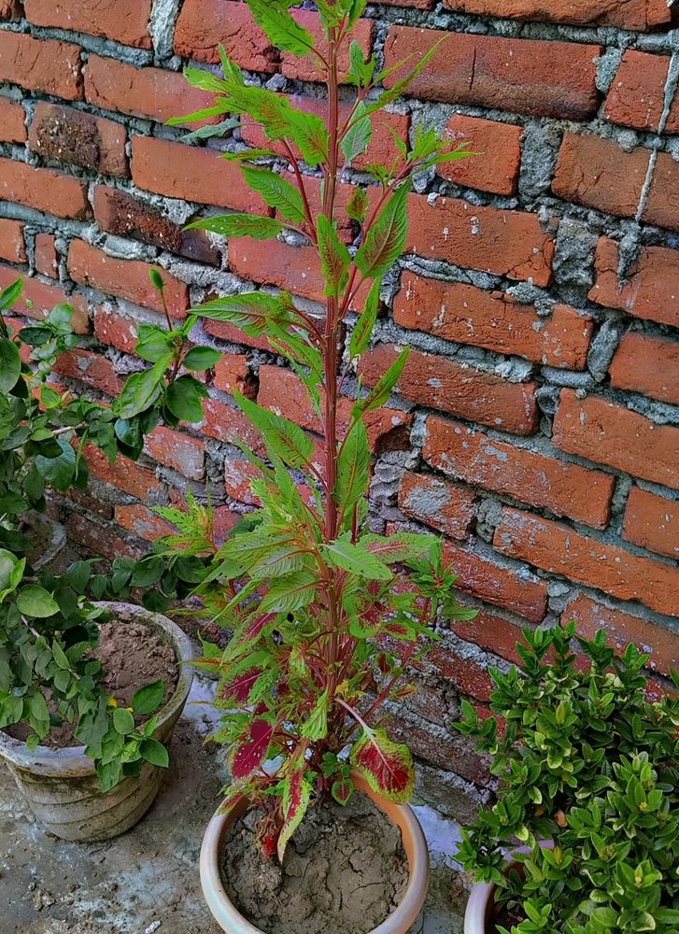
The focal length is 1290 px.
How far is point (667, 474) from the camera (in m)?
1.42
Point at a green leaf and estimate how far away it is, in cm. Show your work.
Location: (240, 226)
Edges: (188, 224), (284, 228)
Apparent span = sqrt((284 - 188)**2 + (228 - 224)**2) = 96 px
True span ~ 9.2 cm
Distance = focal length * true span / apparent span = 1290 * 9.2 / 96 = 123.6 cm
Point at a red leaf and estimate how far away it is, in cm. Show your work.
Location: (385, 765)
Edges: (362, 735), (409, 799)
Apparent span = sqrt((409 - 362)**2 + (799 - 735)**2) = 79 px
True span ~ 8.0 cm
Distance = focal length * true span / apparent span = 1290 * 8.0 / 79 = 130.6 cm
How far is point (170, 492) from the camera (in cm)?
193.2
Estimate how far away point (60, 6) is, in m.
1.70
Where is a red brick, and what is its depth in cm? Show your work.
Location: (499, 71)
Edges: (385, 54), (596, 90)
Apparent span = sqrt((596 - 385)**2 + (90 - 54)**2) = 214 px
True span ~ 22.8 cm
Distance = focal length * true span / apparent span = 1290 * 22.8 / 214 = 137.4 cm
